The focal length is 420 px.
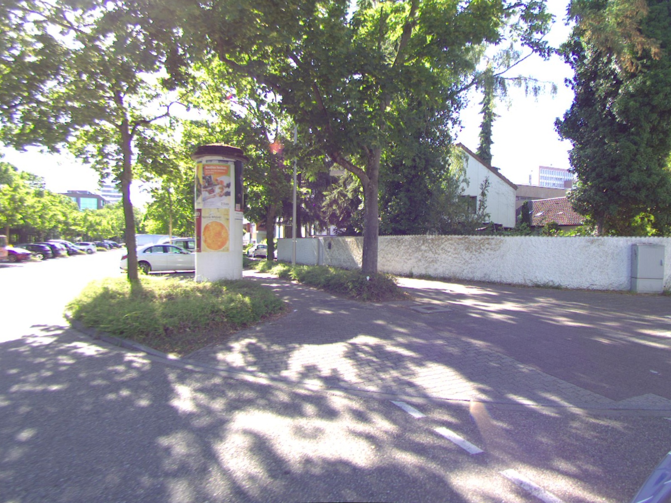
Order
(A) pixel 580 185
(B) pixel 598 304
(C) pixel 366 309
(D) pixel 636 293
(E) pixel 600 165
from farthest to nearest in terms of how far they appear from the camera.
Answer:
(A) pixel 580 185 > (E) pixel 600 165 > (D) pixel 636 293 > (B) pixel 598 304 > (C) pixel 366 309

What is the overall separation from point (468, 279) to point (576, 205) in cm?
457

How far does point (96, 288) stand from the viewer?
967cm

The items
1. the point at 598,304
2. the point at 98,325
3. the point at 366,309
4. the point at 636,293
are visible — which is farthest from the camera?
the point at 636,293

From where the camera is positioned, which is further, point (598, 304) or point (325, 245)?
point (325, 245)

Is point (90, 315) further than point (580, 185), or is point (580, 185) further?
point (580, 185)

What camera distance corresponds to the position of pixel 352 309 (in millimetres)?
8626

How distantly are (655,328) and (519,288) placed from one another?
5112 millimetres

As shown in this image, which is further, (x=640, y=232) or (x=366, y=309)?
(x=640, y=232)

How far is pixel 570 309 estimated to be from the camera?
870 centimetres

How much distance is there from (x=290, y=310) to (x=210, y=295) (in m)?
1.68

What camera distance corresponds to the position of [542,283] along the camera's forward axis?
13.0 meters

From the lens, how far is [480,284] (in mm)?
12988

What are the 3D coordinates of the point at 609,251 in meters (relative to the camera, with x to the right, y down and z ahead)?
(8.36, 0.00, 12.43)

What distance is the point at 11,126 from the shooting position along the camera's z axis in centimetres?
1077

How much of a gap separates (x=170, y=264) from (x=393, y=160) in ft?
38.9

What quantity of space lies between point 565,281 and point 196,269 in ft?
36.7

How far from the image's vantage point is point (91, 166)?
13.1 m

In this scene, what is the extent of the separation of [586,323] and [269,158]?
45.8 feet

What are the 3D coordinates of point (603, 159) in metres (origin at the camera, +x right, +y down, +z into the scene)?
(8.58, -2.85, 13.02)

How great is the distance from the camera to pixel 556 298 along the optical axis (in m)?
10.3

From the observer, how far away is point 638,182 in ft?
40.8

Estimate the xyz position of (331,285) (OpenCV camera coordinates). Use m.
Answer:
(-0.11, 0.92, 11.90)
